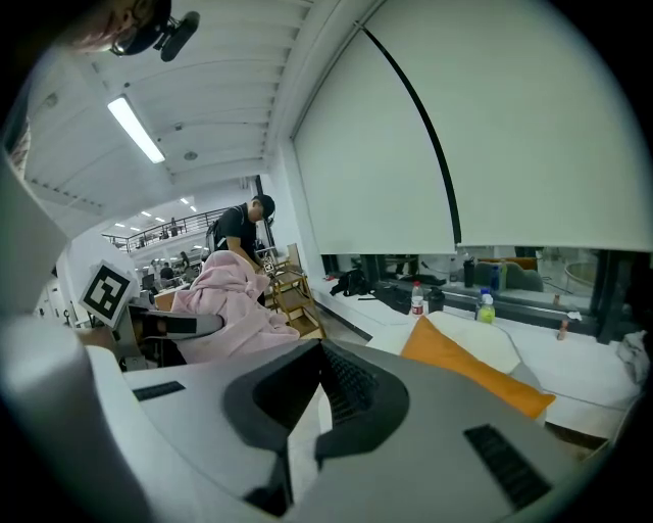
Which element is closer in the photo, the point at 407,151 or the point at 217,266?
the point at 217,266

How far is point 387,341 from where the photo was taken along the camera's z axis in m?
0.639

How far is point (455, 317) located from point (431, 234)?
443 mm

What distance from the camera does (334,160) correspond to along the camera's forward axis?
1.263 meters

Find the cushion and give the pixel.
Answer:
(469, 363)

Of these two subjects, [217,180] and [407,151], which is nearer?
[407,151]

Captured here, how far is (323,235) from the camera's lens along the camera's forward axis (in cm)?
184.8

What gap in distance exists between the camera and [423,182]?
0.670 meters

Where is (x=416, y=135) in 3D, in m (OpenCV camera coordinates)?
(0.475, -0.666, 0.598)

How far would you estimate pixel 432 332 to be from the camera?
446 mm

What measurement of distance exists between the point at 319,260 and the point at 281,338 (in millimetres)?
1960

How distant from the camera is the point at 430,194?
0.664 m

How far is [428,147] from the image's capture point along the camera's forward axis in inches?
22.77

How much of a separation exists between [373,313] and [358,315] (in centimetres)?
21.2

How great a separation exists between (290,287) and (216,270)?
1.642 m

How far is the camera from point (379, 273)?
4.659ft

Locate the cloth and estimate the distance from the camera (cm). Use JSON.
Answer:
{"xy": [230, 307], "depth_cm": 19.4}

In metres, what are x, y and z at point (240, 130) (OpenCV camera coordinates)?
(-1.230, -1.922, 1.652)

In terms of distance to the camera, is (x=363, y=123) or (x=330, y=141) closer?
(x=363, y=123)
